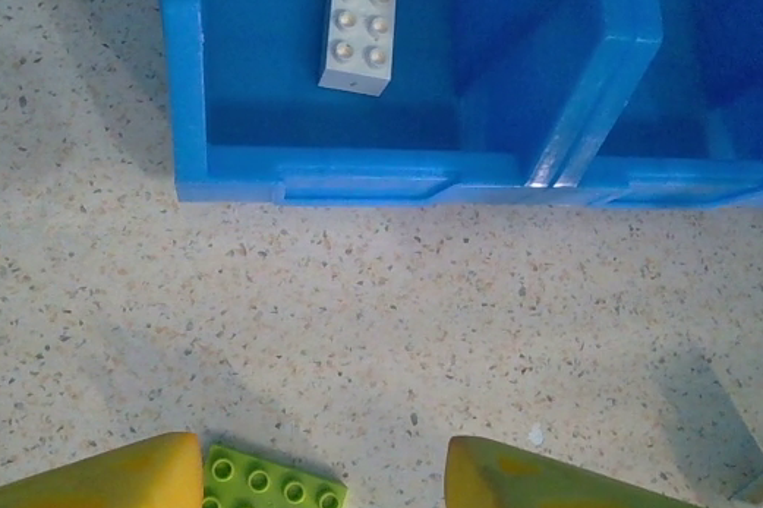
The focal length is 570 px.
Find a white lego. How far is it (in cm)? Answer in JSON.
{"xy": [362, 2], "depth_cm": 27.2}
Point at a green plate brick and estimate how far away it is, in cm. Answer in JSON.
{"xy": [264, 499], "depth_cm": 24.1}
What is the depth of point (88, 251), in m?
0.254
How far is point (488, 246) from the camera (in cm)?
28.9
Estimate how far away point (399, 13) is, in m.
0.297
